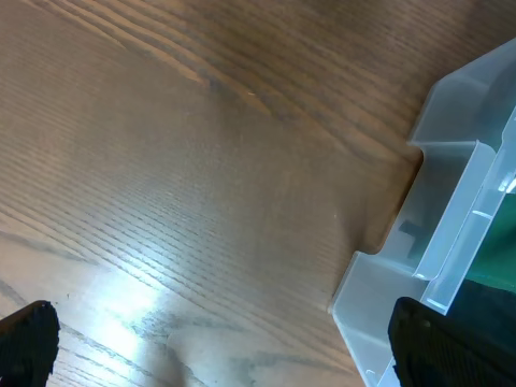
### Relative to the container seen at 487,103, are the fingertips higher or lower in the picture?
Lower.

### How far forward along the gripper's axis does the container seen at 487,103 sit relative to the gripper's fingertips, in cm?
18 cm.

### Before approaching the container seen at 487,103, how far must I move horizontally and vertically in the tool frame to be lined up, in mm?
192 mm right, then 22 mm up.

